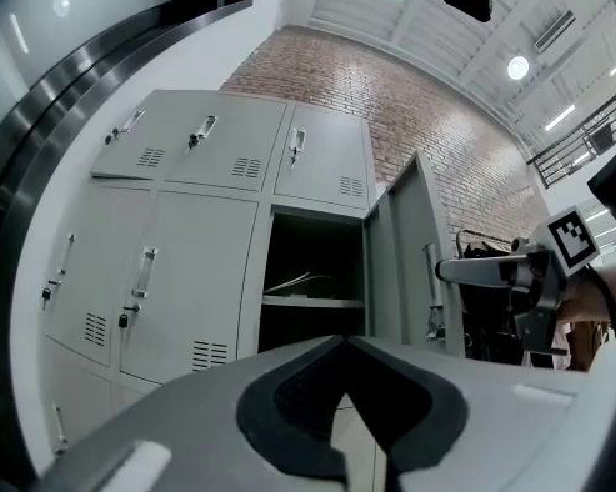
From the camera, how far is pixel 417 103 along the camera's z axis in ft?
5.615

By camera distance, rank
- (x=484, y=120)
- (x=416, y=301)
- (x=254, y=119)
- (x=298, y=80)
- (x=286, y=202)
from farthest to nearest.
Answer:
1. (x=484, y=120)
2. (x=298, y=80)
3. (x=254, y=119)
4. (x=286, y=202)
5. (x=416, y=301)

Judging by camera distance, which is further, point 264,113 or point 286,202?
point 264,113

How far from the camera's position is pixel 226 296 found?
1.200ft

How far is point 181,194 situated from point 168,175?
0.082 m

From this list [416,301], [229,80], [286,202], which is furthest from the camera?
[229,80]

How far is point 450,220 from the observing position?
110.8 cm

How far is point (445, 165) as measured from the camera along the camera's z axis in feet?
4.370

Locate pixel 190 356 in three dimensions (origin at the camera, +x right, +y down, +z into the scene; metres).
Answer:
(-0.230, 0.209, 0.313)

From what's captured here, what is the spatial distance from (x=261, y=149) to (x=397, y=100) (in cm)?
204.3

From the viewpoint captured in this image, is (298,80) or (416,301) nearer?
(416,301)

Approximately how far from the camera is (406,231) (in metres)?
0.301

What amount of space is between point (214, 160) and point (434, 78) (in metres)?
4.611

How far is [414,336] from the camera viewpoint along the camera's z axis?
239mm

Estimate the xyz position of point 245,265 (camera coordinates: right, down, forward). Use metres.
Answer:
(-0.132, 0.041, 0.394)

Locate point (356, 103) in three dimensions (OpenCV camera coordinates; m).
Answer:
(0.397, -1.289, 1.400)

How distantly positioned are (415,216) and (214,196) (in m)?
0.439

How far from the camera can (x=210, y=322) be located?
34.3 cm

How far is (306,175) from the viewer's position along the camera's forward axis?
1.641 feet

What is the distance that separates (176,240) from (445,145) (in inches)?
88.12

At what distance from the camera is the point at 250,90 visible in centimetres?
122.8

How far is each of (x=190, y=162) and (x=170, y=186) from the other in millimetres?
85

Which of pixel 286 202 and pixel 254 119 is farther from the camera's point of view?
pixel 254 119
